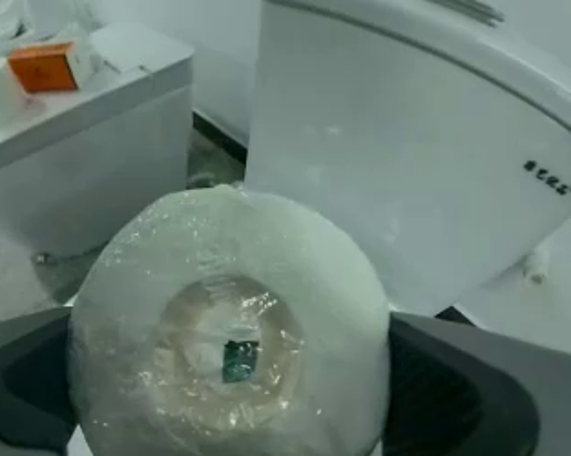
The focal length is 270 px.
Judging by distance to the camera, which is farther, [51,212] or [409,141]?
[51,212]

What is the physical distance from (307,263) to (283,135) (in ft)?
0.90

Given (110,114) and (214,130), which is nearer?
(110,114)

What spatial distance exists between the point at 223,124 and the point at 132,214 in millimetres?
499

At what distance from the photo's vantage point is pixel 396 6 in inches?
6.65

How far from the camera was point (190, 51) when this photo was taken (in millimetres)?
528

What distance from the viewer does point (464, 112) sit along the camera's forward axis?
0.19 meters

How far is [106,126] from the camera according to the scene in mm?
477

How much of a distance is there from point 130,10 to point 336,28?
130.4cm

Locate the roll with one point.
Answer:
(230,374)

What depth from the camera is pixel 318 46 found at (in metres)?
0.23

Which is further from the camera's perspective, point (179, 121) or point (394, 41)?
point (179, 121)

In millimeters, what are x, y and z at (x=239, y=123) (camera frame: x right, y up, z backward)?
(-158, 378, -935)

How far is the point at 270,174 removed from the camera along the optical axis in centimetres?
39.6

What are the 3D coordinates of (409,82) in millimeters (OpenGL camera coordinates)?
(107, 114, -204)

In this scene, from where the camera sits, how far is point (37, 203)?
0.47m

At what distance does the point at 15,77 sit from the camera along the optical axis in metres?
0.32

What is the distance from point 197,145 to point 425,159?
0.97 metres
